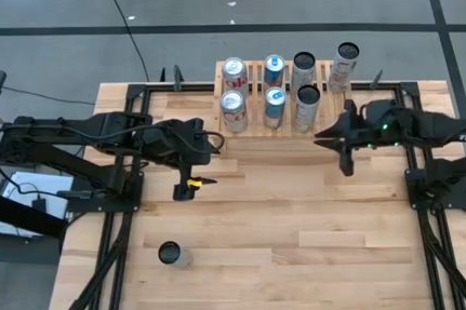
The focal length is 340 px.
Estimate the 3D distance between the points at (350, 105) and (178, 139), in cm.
41.6
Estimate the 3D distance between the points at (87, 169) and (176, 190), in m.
0.284
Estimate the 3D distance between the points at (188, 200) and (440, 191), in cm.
66.1
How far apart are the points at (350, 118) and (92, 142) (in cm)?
50.9
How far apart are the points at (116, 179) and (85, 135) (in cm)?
31.6
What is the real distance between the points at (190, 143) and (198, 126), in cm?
6.5
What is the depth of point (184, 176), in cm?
73.1
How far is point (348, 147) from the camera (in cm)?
79.8
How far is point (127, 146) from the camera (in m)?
0.631
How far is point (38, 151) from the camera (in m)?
0.731
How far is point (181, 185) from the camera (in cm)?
71.6
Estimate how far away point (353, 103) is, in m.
0.825
